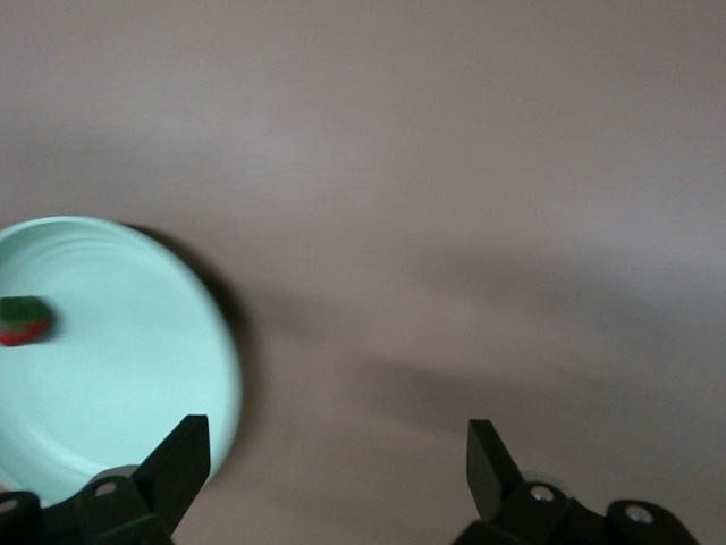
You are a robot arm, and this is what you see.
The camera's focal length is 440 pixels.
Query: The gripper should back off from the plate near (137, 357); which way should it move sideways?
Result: Right
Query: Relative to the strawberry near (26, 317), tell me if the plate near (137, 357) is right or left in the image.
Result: Right
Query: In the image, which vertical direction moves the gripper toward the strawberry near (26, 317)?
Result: Up
